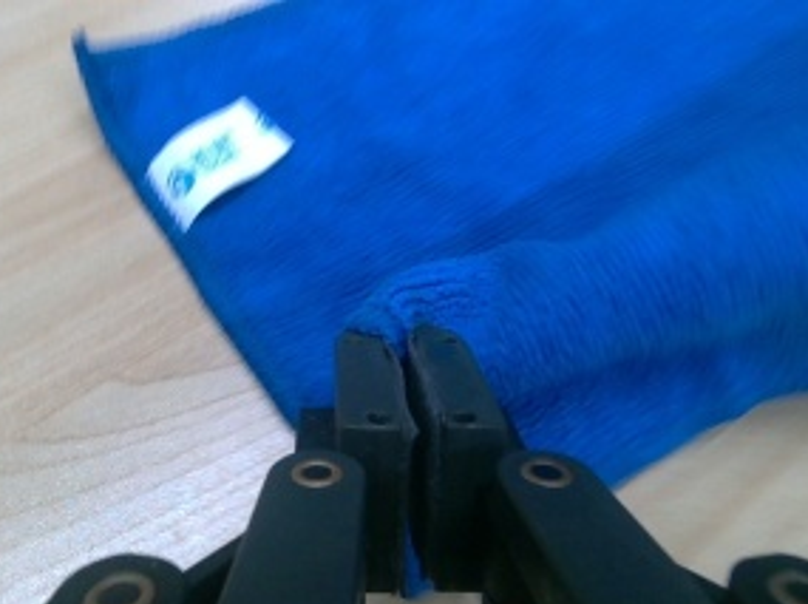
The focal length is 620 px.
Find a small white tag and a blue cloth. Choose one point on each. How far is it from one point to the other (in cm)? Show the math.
Small white tag: pixel (228, 146), depth ≈ 16.0 cm
Blue cloth: pixel (608, 182), depth ≈ 16.2 cm
Offset across the image ≈ 10.0 cm
Depth offset = 16.2 − 16.0 = 0.2 cm
Total distance = √(offset across the image² + depth offset²) = √(10.0² + 0.2²) = 10.0 cm
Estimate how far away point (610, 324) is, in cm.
10.8
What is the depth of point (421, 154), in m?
0.163
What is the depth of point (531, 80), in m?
0.174
